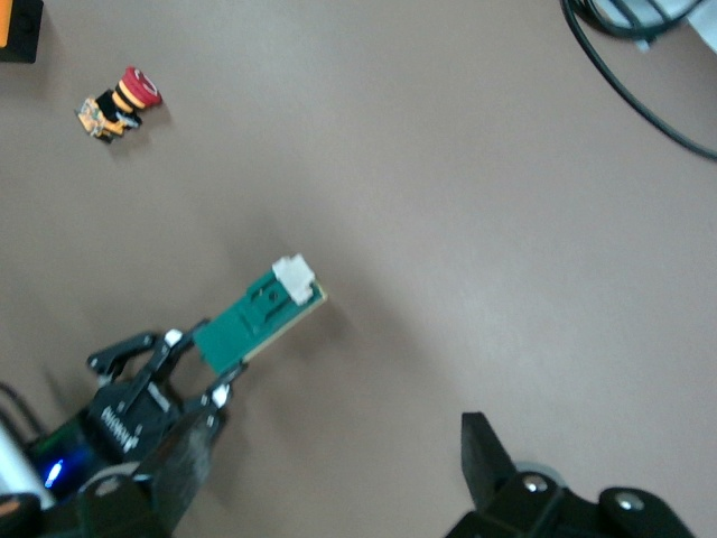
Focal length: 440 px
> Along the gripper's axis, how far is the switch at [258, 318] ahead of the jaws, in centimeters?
Looks like 22 cm.
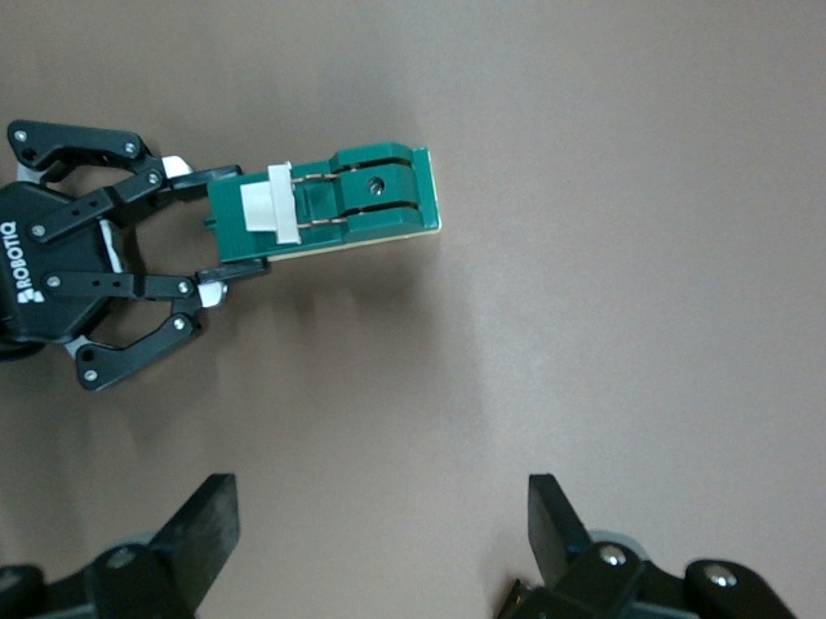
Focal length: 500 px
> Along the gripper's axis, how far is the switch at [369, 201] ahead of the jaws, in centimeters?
Looks like 9 cm.
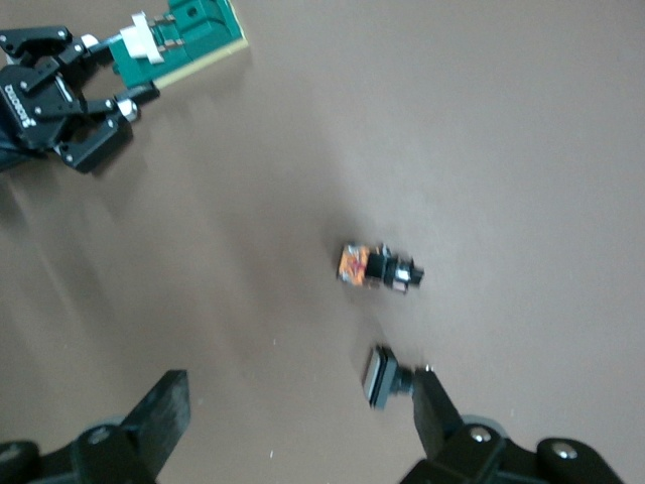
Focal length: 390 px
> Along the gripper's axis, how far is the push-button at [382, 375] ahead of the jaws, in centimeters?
Looks like 19 cm.
